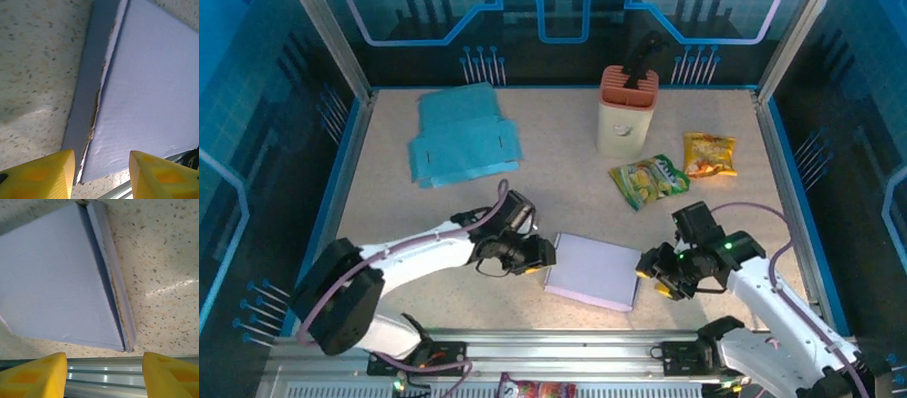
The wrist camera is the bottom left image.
the metal rail at 134,371 horizontal side vs hand ... right
gripper-frame up/down to the metal rail at 134,371 ... 4.3 inches down
